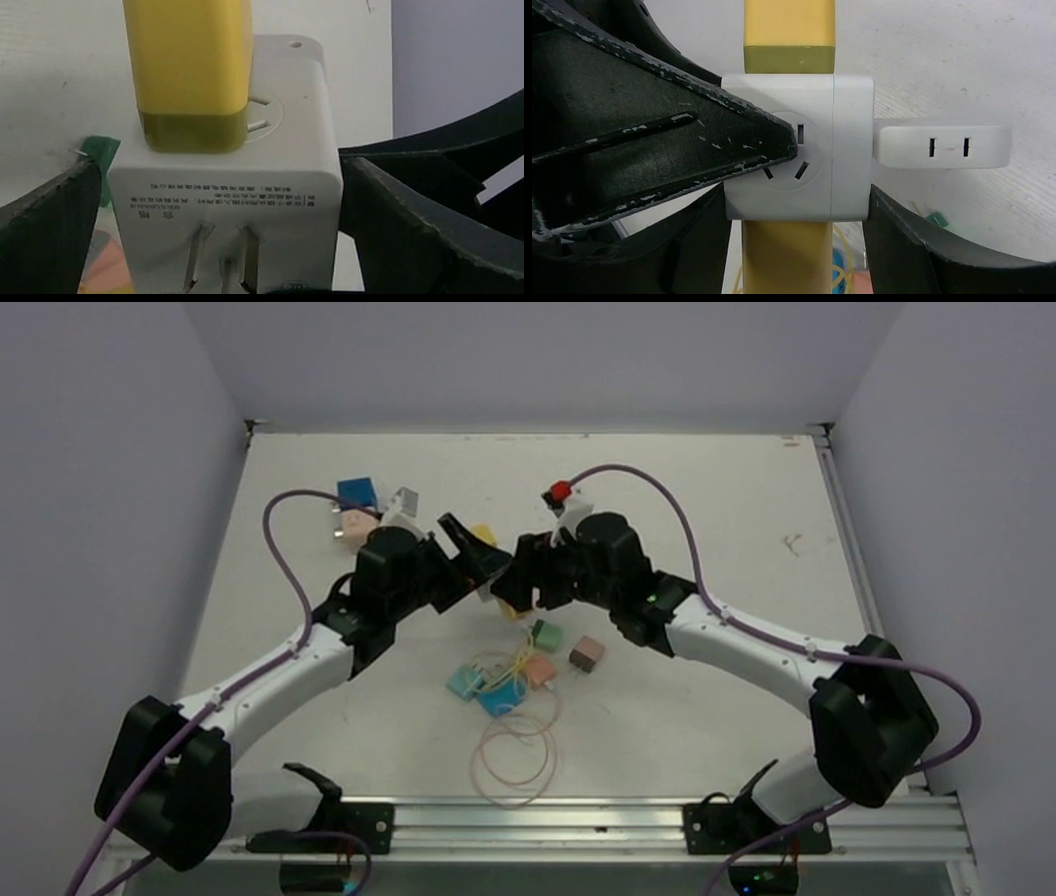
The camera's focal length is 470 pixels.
| lateral correction for the white socket cube near (224, 158) | Right: 2 mm |
| the white socket cube near (224, 158) depth from viewpoint | 116 mm |
